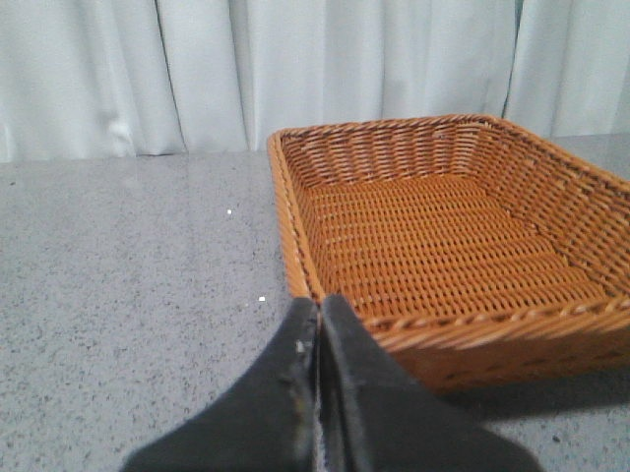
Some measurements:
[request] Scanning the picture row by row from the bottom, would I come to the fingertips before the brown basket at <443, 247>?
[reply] yes
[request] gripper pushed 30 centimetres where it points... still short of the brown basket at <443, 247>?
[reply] no
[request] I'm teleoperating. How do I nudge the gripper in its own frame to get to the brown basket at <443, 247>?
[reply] right by 10.1 centimetres, then down by 8.1 centimetres, then forward by 24.1 centimetres
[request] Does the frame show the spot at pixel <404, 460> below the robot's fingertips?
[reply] yes
